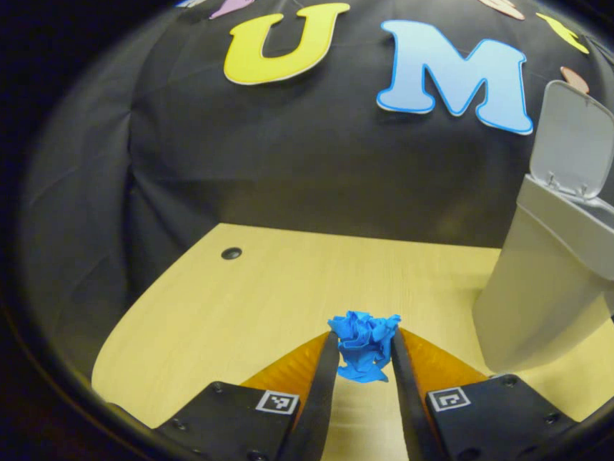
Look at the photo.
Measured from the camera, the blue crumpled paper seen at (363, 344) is 4.7 inches away.
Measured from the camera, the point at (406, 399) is 2.3 inches away.
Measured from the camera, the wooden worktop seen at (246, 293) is 17.2 inches away.
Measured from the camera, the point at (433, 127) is 15.7 inches away.
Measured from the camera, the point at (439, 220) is 19.9 inches away.
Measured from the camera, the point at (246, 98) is 18.9 inches away.
